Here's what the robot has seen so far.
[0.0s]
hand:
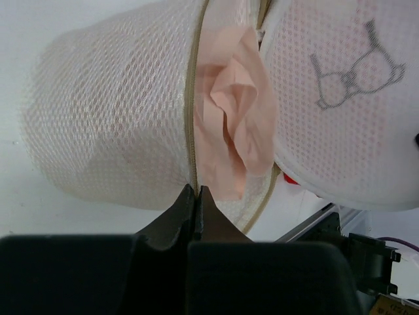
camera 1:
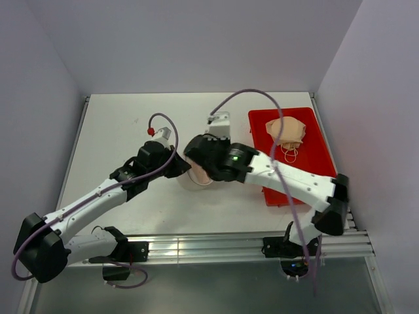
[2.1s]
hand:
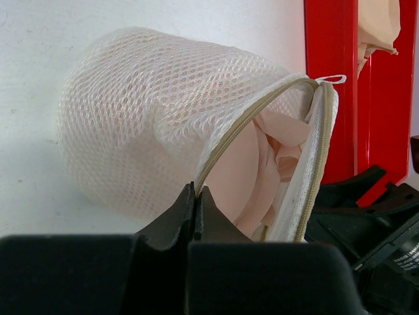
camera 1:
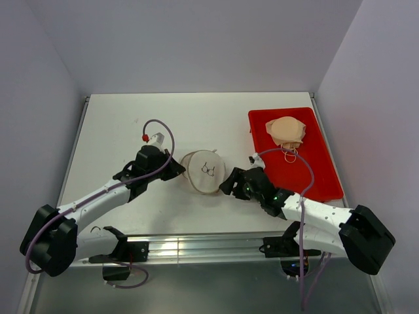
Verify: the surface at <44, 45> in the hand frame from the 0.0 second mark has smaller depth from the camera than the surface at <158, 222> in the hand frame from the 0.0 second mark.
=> nope
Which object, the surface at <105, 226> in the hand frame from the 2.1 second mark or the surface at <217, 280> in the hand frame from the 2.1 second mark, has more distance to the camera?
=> the surface at <105, 226> in the hand frame from the 2.1 second mark
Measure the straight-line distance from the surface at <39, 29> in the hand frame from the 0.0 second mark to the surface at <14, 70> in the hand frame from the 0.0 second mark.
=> 4 centimeters
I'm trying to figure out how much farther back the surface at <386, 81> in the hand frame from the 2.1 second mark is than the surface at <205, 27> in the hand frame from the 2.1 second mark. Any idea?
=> 26 centimeters
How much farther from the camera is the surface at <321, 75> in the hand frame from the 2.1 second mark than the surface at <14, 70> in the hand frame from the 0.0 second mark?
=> 16 centimeters
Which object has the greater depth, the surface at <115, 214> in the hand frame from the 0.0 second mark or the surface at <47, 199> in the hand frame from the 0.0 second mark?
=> the surface at <115, 214> in the hand frame from the 0.0 second mark
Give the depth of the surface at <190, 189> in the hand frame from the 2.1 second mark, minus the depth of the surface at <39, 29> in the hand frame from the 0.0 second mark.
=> -9 centimeters
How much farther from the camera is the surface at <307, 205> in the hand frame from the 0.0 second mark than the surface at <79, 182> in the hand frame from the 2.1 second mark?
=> 31 centimeters
